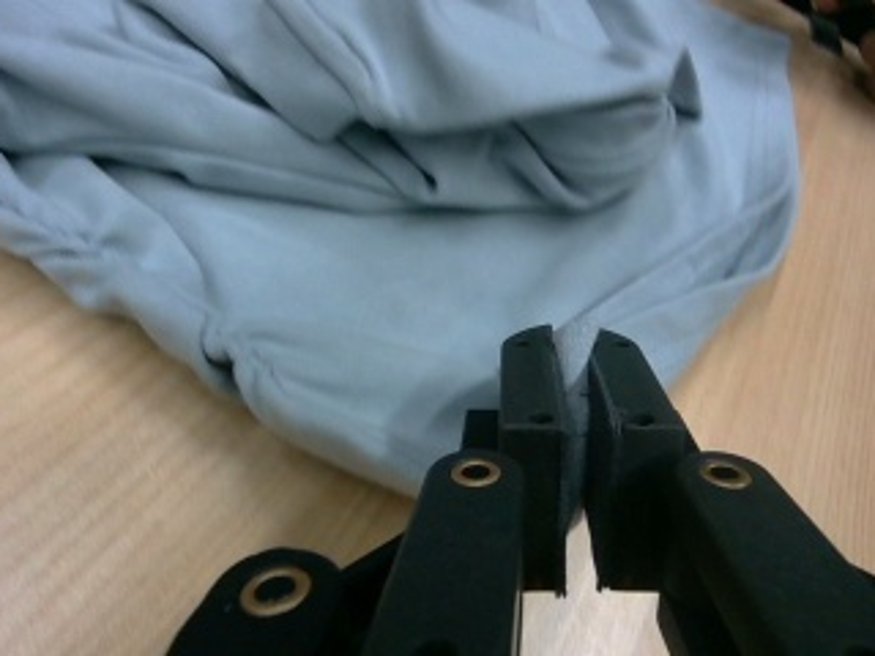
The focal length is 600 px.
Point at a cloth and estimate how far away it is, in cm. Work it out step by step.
Pixel: (343, 184)
Endpoints: (4, 246), (783, 246)
Apparent size = 783 - 4 = 779 px
Physical size ≈ 21.9 cm
Depth = focal length · physical size / apparent size = 600 · 21.9 / 779 = 16.9 cm
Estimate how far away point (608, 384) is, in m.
0.090
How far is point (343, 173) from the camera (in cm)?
16.8
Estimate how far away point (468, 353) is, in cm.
15.1
